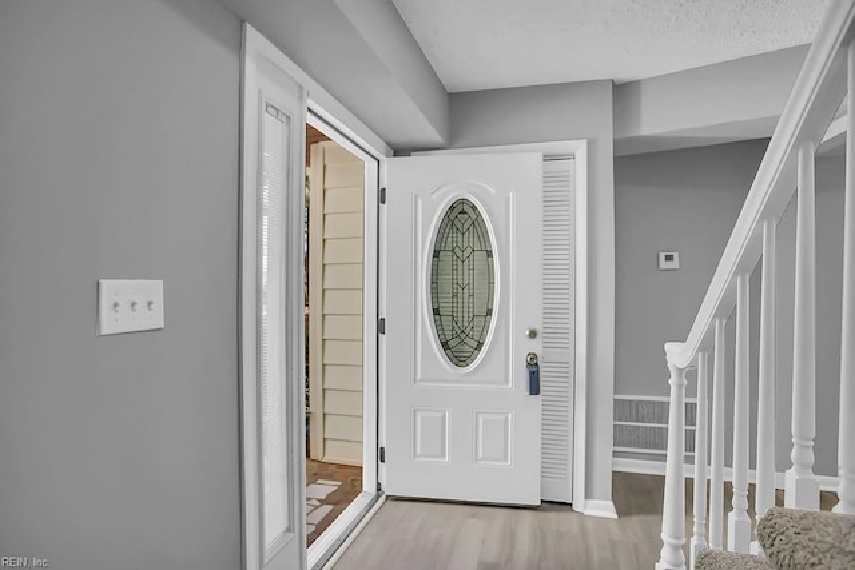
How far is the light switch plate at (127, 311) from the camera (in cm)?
121.6
